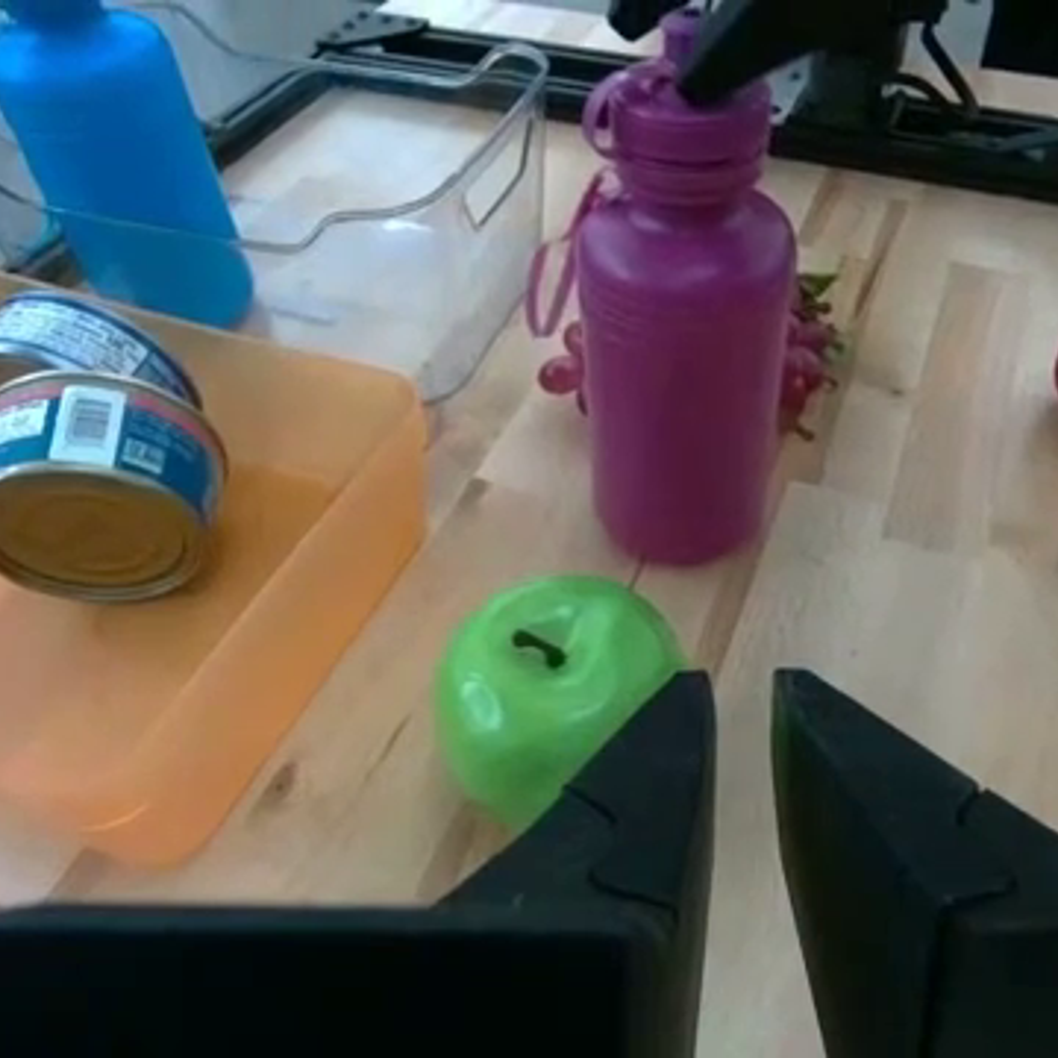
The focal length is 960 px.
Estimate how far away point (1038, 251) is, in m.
0.549
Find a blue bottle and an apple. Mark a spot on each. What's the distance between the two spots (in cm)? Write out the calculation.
Blue bottle: at (80, 69), depth ≈ 37.9 cm
Apple: at (565, 656), depth ≈ 27.9 cm
Offset in the image plane ≈ 30.4 cm
Depth offset = 37.9 - 27.9 = 10.0 cm
Straight-line distance = √(offset in the image plane² + depth offset²) = √(30.4² + 10.0²) = 32.0 cm
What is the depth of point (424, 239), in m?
0.397
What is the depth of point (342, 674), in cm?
35.1
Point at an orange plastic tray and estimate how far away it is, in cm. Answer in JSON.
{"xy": [86, 709], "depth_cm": 34.1}
